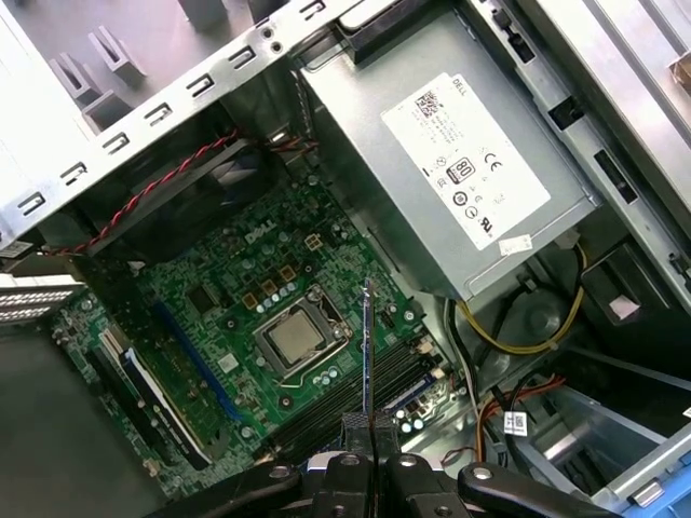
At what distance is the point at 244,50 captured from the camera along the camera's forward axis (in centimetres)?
18.6

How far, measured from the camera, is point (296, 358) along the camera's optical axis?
13.06 inches

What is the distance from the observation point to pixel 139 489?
31.7 cm

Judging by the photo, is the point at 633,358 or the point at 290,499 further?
the point at 633,358

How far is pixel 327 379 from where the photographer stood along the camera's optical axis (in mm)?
328

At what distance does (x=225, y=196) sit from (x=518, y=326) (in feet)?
0.820

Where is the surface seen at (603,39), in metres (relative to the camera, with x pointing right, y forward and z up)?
(0.112, 0.183, 0.097)

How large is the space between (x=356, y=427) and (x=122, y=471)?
0.256 meters

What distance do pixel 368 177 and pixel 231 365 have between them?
7.86 inches

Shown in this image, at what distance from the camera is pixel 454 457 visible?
34.3cm

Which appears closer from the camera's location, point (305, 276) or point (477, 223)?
point (477, 223)

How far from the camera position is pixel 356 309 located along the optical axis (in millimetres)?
338

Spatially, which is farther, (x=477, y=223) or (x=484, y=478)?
(x=477, y=223)

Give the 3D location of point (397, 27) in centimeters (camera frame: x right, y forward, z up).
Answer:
(2.5, 19.4, 10.8)

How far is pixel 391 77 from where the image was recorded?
0.200 m

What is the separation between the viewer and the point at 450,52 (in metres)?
0.201

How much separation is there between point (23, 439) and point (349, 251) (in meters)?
0.246

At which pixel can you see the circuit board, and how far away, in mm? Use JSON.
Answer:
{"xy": [238, 282], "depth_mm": 338}
